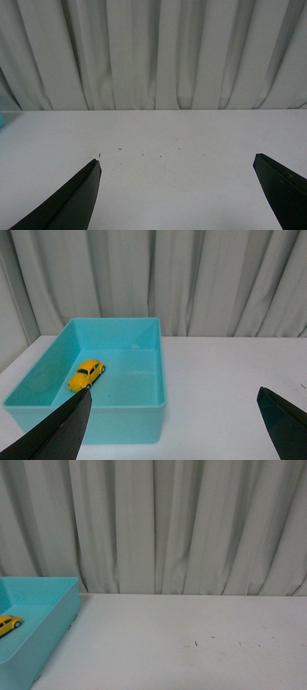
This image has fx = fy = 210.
range offset pixel column 140, row 349 behind the toy at column 87, row 374 - 16.6 centimetres
which farther pixel column 261, row 412 or pixel column 120, row 249 - pixel column 120, row 249
pixel column 171, row 381 depth value - 49.8 centimetres
distance from camera to pixel column 100, row 271 - 56.8 centimetres
